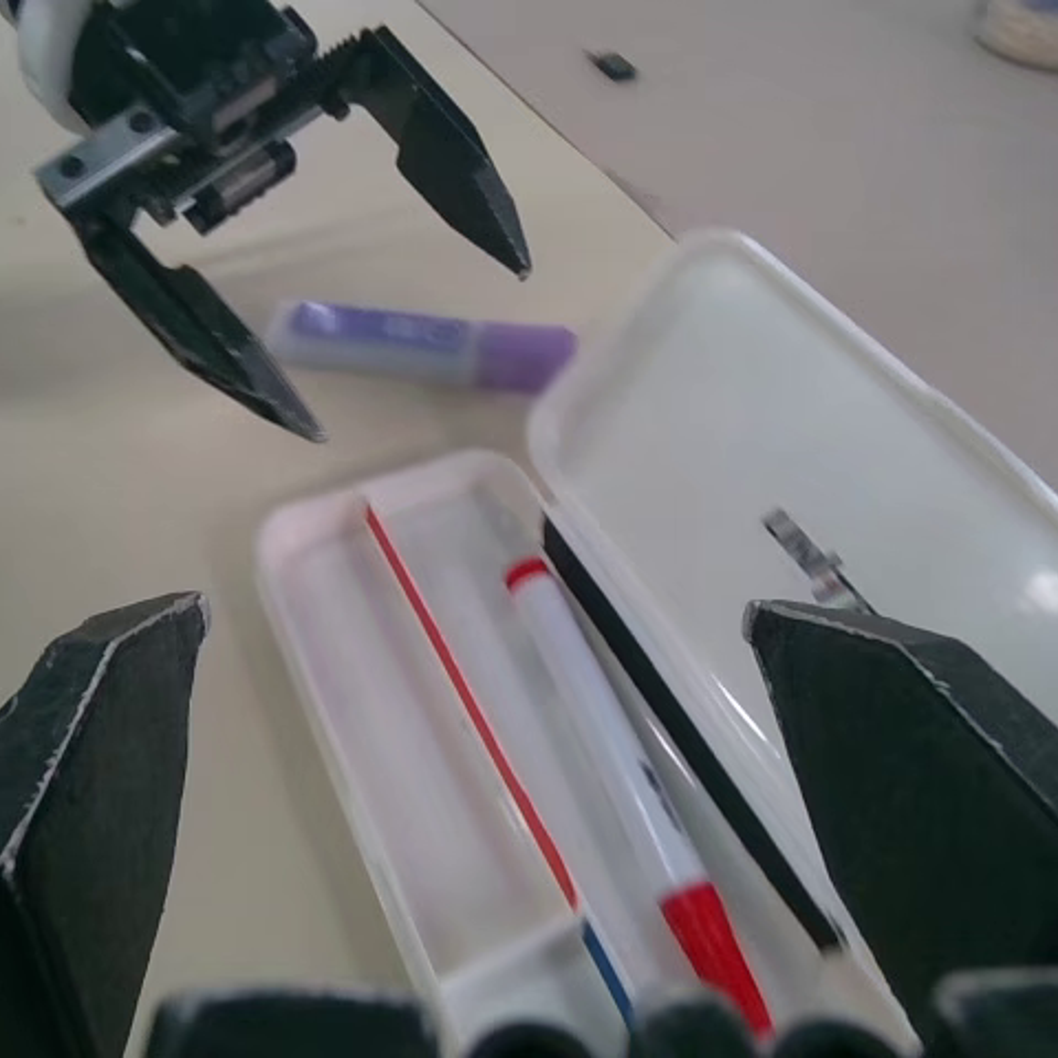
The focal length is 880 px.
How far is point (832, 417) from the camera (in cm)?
21.1
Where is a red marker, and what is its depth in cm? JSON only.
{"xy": [620, 790], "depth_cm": 21.4}
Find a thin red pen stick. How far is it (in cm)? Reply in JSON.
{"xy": [474, 715], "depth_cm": 23.0}
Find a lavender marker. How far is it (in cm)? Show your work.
Pixel: (417, 344)
Edge pixels: (416, 382), (423, 314)
Size in pixels = sqrt((423 - 416)**2 + (382 - 314)**2) = 68 px
Actual size ~ 2.5 cm
Distance = focal length * actual size / size in pixels = 880 * 2.5 / 68 = 32.4 cm
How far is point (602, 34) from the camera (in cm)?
50.1
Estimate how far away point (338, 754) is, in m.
0.23
